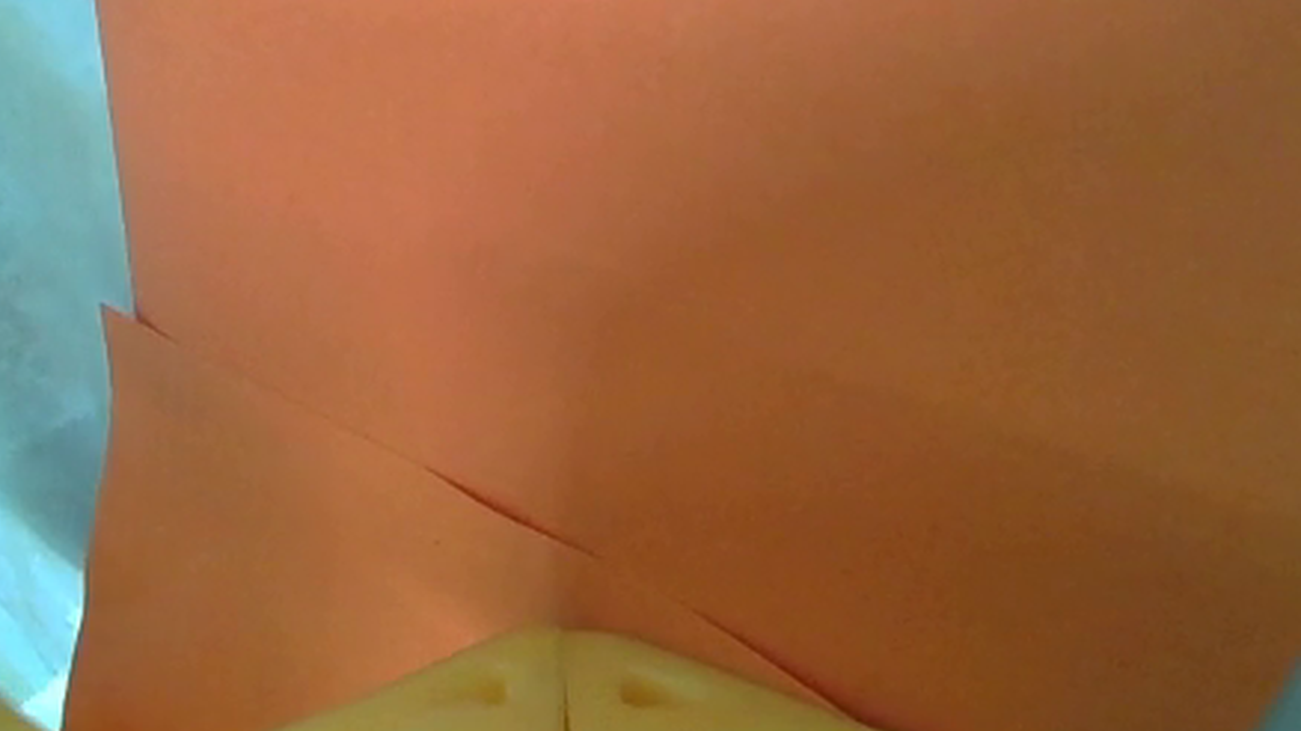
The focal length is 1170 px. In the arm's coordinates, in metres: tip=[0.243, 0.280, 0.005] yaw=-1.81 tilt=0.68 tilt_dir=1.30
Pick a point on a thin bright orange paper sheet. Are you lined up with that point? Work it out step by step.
Thin bright orange paper sheet: at (818, 49)
Where the gripper would land if it went straight down: (579, 682)
Error right in the image ≈ 0.017 m
Error up in the image ≈ 0.054 m
Image right, in the arm's axes = (cos(yaw), sin(yaw)) = (cos(-1.81), sin(-1.81)) = (-0.237, -0.972)
Image up, in the arm's axes = (-sin(yaw), cos(yaw)) = (0.972, -0.237)
Move = error right × image right + error up × image up = 0.017 × (-0.237, -0.972) + 0.054 × (0.972, -0.237) = (0.048, -0.029) m
Target = tip + move = (0.243, 0.280) + (0.048, -0.029) = (0.291, 0.251) m
Distance to move = √(0.048² + (-0.029)²) = 0.056 m
Lined up (within 0.02 m)? 0.056 ≥ 0.02, so no
